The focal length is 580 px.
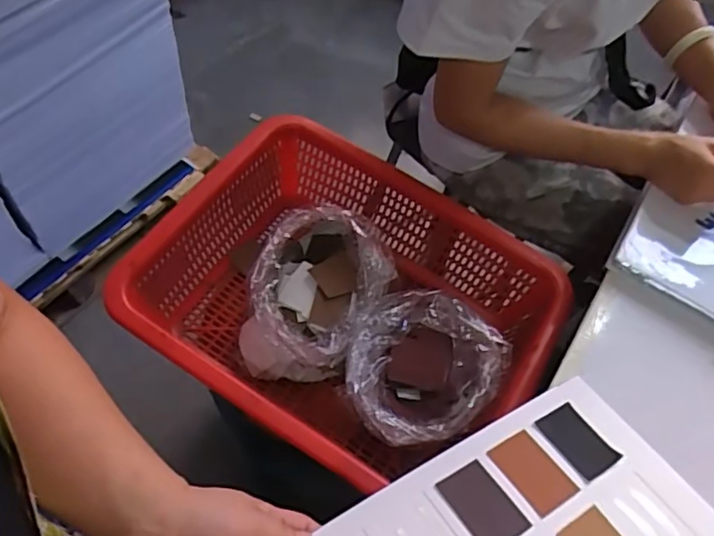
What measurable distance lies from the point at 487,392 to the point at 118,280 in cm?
43.4

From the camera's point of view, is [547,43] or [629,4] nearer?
[629,4]

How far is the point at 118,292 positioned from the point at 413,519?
1.307 feet

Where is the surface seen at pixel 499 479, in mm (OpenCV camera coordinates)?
(120, 177, 488)

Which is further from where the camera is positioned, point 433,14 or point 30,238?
point 30,238

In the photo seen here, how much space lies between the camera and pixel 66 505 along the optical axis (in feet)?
1.29

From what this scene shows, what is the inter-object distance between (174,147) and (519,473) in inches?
46.63

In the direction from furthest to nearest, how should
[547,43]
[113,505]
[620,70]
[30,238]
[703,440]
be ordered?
[30,238]
[620,70]
[547,43]
[703,440]
[113,505]

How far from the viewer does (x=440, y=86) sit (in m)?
0.66

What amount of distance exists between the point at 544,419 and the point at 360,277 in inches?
11.43

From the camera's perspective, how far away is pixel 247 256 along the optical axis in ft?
2.75

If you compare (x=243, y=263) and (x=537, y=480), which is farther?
(x=243, y=263)

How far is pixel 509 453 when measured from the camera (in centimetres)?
50.9

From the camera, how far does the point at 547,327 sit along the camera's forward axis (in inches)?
26.13

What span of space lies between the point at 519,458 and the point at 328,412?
0.28 metres

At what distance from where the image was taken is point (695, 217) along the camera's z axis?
65.9 cm

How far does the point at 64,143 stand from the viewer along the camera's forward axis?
3.847 ft

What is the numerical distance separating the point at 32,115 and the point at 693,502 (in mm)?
1136

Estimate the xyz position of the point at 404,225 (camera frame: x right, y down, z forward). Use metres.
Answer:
(0.065, -0.059, 0.804)

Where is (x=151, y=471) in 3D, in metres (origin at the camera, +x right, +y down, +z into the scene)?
(-0.149, 0.147, 0.421)

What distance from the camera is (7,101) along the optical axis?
38.77 inches

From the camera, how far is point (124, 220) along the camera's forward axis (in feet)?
4.50

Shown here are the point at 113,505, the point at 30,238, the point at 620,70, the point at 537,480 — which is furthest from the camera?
the point at 30,238
